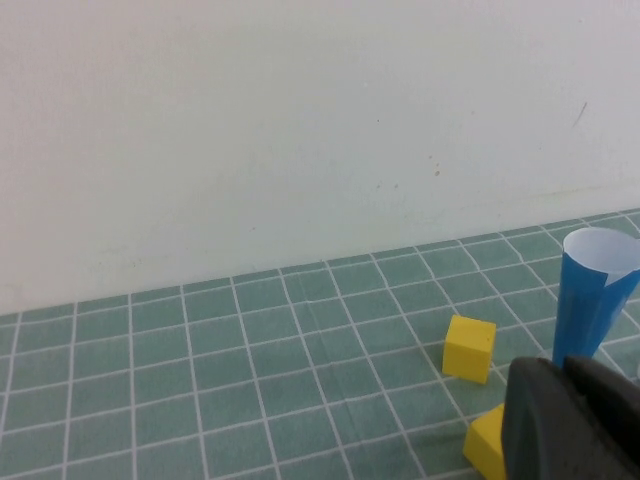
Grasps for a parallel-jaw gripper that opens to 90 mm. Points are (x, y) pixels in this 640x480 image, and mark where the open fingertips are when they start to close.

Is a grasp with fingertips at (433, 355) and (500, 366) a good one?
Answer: Yes

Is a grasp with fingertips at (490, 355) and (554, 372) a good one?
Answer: No

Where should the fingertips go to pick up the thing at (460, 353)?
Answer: [[433, 350], [502, 366]]

